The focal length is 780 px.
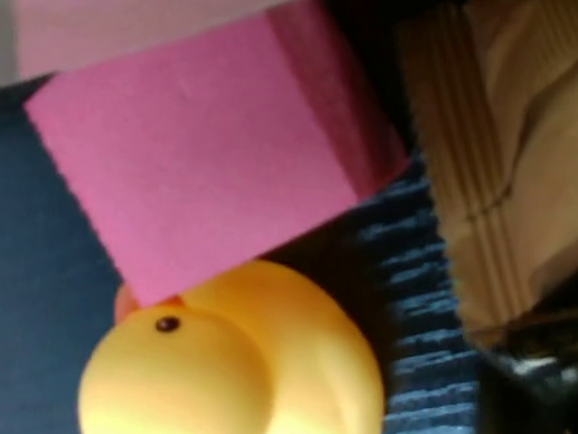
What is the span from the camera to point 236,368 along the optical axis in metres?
0.12

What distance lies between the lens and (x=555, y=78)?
92 millimetres

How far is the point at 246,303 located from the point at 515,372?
0.168 feet

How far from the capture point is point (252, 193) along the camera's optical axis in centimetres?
10.6

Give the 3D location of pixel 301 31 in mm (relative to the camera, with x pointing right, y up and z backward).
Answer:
(2, 24, -104)

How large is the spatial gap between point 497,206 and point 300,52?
0.03 m

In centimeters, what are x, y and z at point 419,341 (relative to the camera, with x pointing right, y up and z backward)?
(2.4, -2.3, -14.1)

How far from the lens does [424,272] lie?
13.8 centimetres

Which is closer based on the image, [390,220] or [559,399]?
[559,399]

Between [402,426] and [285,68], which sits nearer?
[285,68]

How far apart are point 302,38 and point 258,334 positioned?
0.160ft

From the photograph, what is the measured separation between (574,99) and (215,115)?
0.149ft

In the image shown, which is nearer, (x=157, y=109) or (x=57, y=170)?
(x=157, y=109)

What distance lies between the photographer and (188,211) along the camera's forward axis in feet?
0.36

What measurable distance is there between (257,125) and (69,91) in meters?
0.03

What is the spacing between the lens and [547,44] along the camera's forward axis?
94 mm

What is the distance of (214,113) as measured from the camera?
106 millimetres

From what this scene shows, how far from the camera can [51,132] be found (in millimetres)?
115

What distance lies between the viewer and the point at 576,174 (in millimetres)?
89

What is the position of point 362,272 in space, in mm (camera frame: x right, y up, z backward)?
(13, -10, -142)

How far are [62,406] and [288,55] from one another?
10.7 cm
